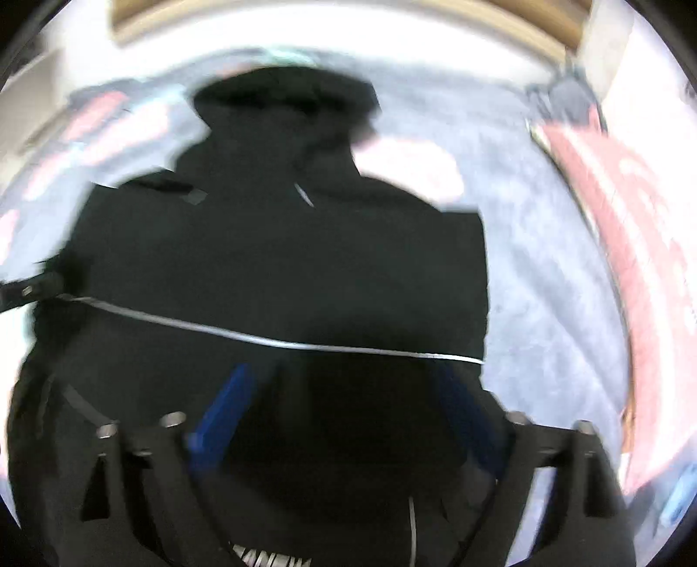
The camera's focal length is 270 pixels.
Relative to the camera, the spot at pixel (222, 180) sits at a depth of 0.249 m.
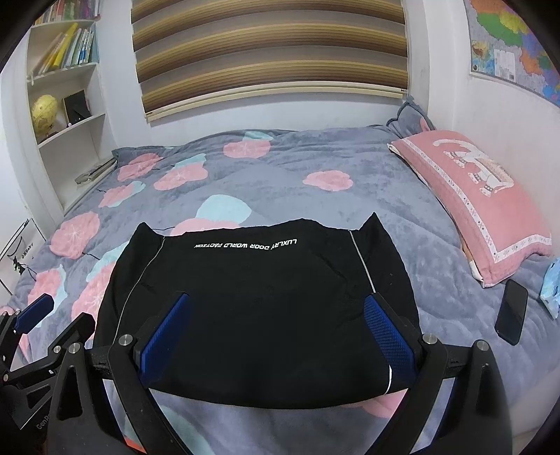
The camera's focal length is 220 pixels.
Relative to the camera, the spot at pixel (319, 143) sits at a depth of 0.860 m.
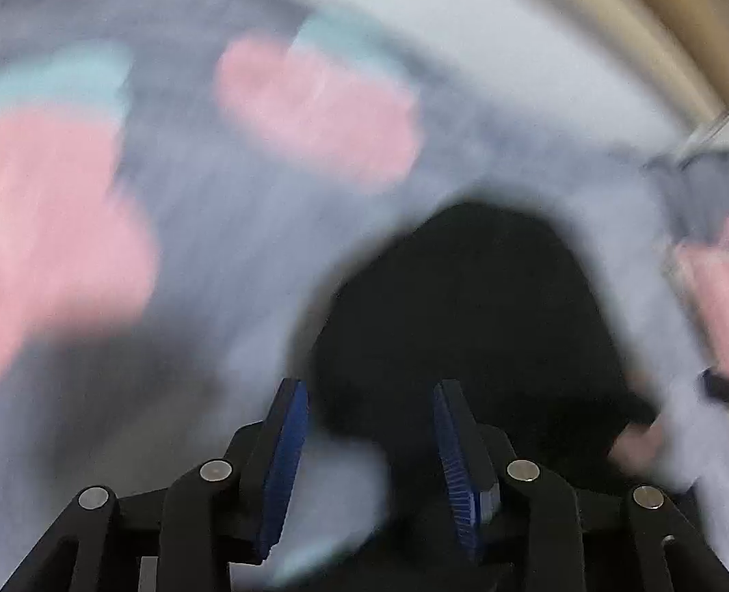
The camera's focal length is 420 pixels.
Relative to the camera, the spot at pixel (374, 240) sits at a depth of 0.307 m.
